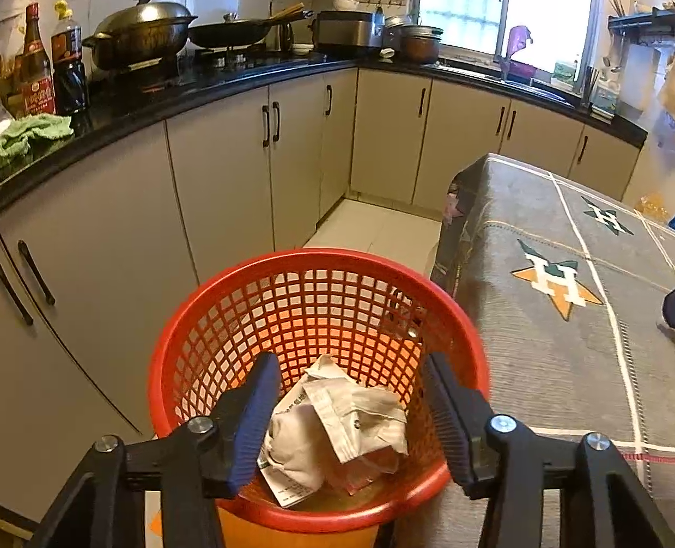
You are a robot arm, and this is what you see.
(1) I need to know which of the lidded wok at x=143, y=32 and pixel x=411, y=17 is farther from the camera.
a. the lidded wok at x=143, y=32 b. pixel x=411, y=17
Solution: b
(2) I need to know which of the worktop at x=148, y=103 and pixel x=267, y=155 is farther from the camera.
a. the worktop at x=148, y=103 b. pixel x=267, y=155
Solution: b
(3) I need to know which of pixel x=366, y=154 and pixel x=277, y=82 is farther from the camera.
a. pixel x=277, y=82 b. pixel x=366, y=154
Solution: b
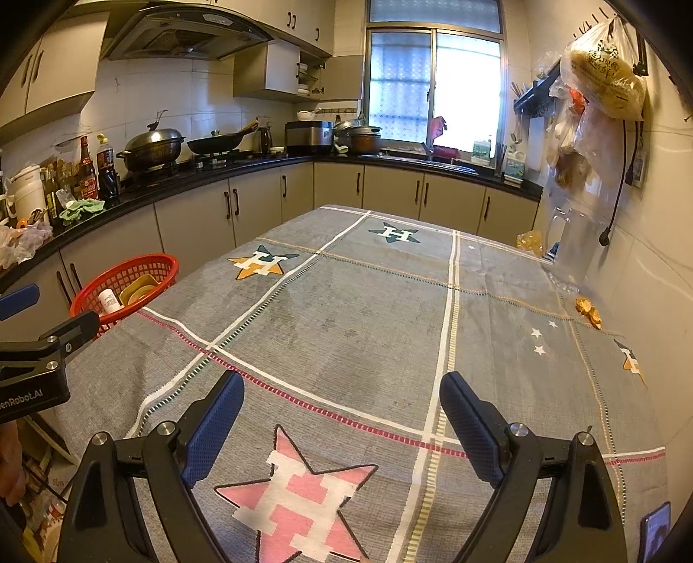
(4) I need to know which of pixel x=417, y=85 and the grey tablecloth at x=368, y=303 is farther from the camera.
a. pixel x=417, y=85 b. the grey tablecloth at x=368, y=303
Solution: a
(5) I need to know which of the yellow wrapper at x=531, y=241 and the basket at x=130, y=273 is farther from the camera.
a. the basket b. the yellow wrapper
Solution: b
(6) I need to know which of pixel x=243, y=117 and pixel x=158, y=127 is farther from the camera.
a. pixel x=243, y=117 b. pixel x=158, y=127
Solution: a
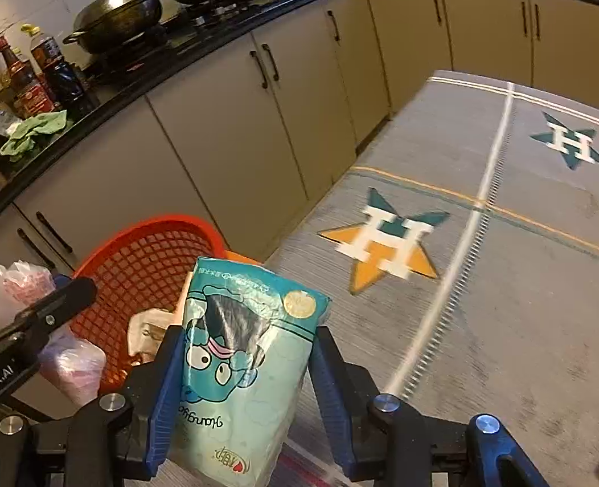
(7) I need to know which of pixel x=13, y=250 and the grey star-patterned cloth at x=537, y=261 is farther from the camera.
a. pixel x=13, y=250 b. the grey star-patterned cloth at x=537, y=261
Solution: a
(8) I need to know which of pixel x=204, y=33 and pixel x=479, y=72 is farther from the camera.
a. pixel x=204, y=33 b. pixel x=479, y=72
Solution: b
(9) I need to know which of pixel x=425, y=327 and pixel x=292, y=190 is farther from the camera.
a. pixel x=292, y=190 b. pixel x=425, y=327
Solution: a
